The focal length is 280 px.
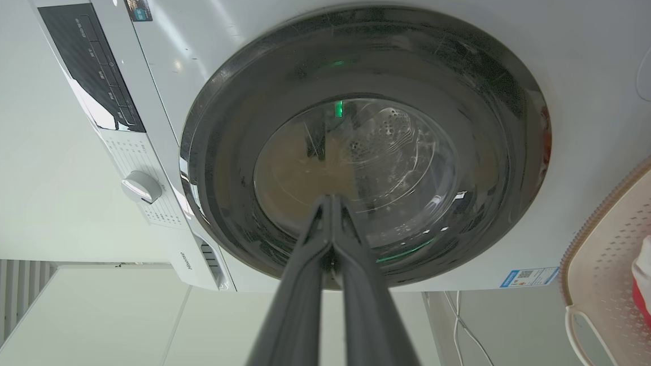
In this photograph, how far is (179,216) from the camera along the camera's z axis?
19.38 inches

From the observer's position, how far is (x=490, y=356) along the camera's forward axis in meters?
0.92

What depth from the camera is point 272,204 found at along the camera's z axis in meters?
0.47

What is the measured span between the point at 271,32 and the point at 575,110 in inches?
15.85

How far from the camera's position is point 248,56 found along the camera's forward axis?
0.977 feet

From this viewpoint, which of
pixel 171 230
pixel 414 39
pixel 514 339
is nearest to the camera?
pixel 414 39

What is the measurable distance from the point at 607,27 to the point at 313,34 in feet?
1.11

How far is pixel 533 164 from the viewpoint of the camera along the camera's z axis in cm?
36.0

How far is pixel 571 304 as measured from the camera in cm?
43.8

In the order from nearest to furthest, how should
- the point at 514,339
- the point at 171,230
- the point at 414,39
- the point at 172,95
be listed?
the point at 414,39, the point at 172,95, the point at 171,230, the point at 514,339

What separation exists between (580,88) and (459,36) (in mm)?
212

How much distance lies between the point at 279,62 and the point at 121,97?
0.25m

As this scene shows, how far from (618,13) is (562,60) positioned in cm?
7.0

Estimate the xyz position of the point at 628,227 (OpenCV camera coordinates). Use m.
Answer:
(0.433, 0.064, 0.376)

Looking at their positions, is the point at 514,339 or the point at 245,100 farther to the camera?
the point at 514,339

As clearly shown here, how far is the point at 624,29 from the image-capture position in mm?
303

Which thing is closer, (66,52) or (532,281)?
(66,52)

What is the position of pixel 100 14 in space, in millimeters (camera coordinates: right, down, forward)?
(-265, -199, 325)

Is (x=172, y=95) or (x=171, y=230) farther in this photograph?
(x=171, y=230)

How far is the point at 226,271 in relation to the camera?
0.56 metres

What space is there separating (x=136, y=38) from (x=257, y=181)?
0.23 meters

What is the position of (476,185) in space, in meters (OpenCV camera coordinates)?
(0.224, 0.004, 0.412)

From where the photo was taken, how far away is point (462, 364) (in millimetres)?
1088
